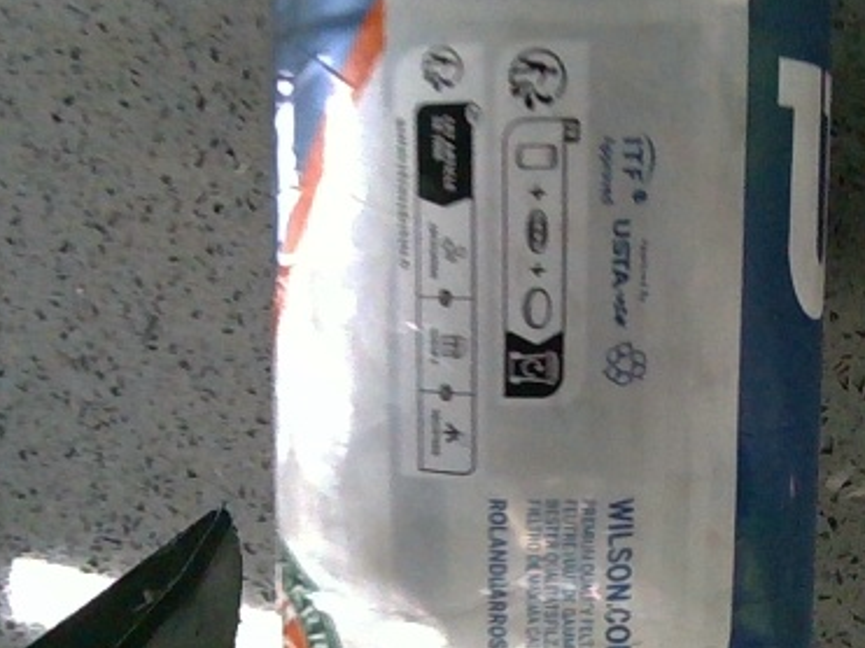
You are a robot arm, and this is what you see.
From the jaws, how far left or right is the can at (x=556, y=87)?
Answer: Left: 0.6 centimeters.
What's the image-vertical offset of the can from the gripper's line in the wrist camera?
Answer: Up: 4.5 centimeters.
